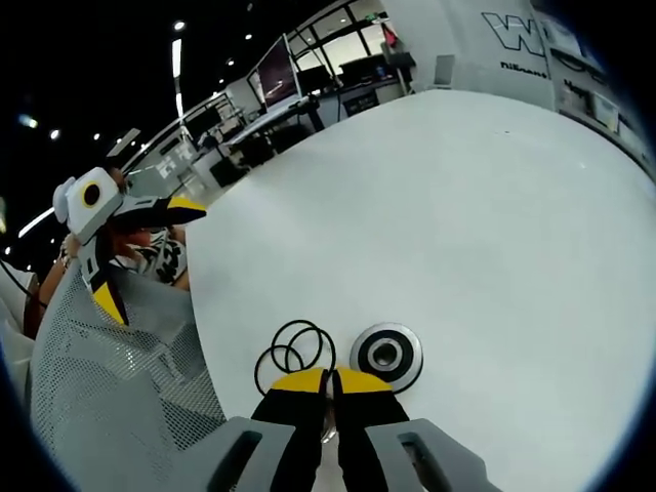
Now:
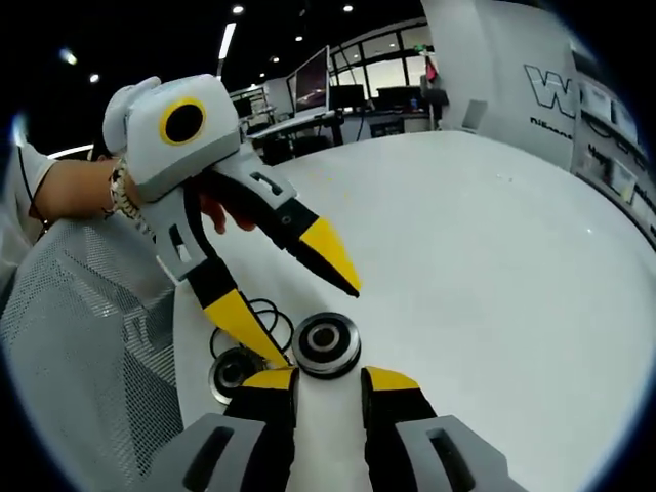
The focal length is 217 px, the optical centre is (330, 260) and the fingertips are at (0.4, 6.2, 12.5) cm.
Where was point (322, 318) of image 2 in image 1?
[377, 332]
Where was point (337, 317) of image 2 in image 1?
[391, 327]
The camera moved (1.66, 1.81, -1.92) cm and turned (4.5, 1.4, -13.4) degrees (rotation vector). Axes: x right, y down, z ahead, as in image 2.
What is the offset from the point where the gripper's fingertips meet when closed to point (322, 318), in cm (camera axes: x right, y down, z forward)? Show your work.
In image 1: (377, 332)
Lens distortion: small
Without the rotation = (377, 332) rotated by (-4.5, -1.4, 13.4) degrees = (352, 360)
Parallax in y = 360 − 318 = 42 px
Pixels from centre = 360 − 260 = 100 px
Depth = (focal length × move down − pixels from centre × move ahead) / parallax = (217 × 1.81 − 100 × (-1.92)) / 42 = (392.77 − (-192)) / 42 = 584.77 / 42 = 13.9 cm
Right of the camera = (x − centre x) × depth / focal length = (322 − 330) × 13.9 / 217 = -0.5 cm
Down from the camera = (y − centre y) × depth / focal length = (318 − 260) × 13.9 / 217 = 3.7 cm
From the fingertips = (right, down, depth) − fingertips = (-0.5, 3.7, 13.9) − (0.4, 6.2, 12.5) = (-0.9, -2.5, 1.4) cm
Between the fingers? no
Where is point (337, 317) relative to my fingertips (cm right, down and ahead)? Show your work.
In image 1: (391, 327)
Lens distortion: too large to triangulate
Estimated depth ≈ 13.4 cm
Right of the camera = (x − centre x) × depth / focal length = (337 − 330) × 13.4 / 217 = 0.4 cm
Down from the camera = (y − centre y) × depth / focal length = (317 − 260) × 13.4 / 217 = 3.5 cm
From the fingertips = (right, down, depth) − fingertips = (0.4, 3.5, 13.4) − (0.4, 6.2, 12.5) = (0.0, -2.7, 0.9) cm
Between the fingers? no
